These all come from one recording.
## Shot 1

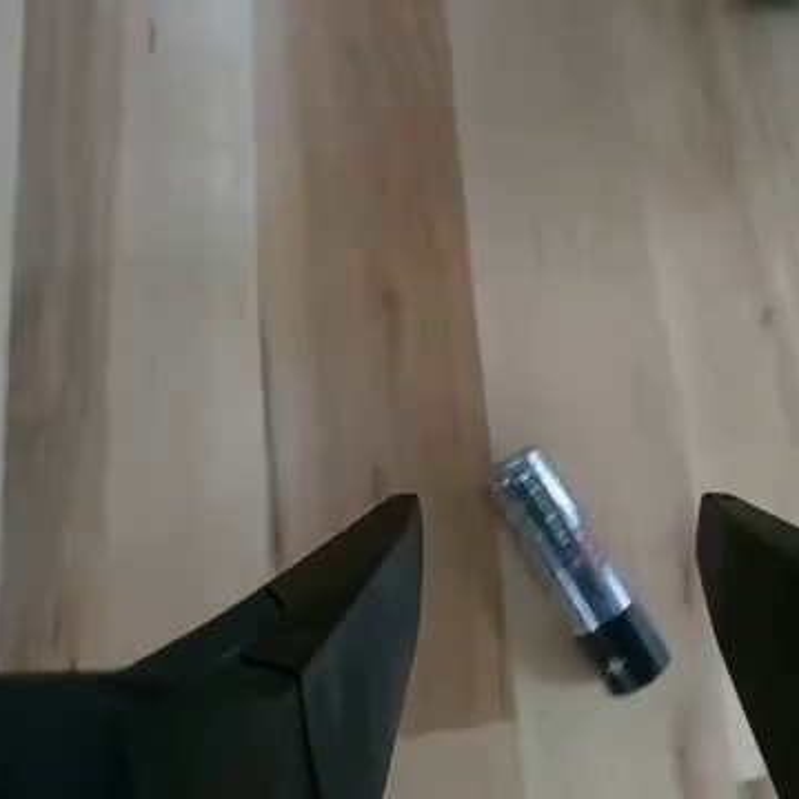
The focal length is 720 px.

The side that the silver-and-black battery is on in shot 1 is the right.
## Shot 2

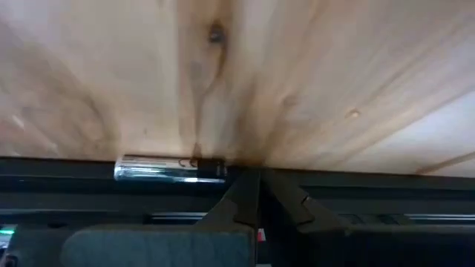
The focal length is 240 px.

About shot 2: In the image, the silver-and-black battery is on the left.
